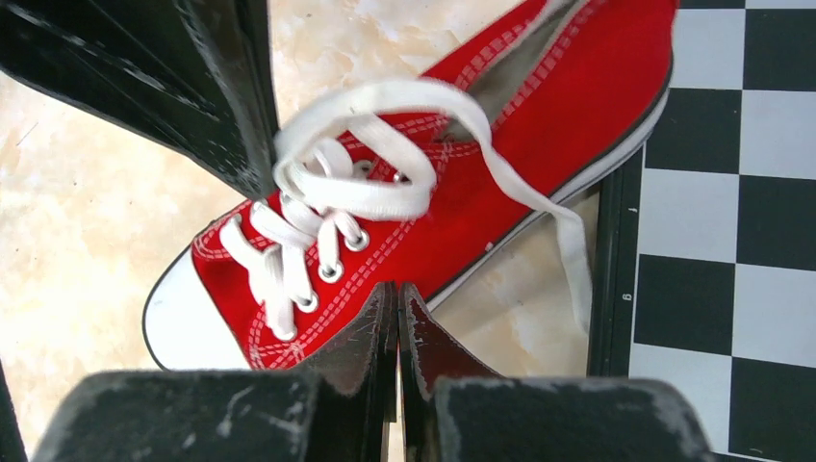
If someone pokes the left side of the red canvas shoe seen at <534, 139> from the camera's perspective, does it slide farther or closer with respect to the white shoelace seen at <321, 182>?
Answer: Farther
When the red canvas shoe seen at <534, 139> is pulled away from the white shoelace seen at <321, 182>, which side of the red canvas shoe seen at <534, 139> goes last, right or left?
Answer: Left
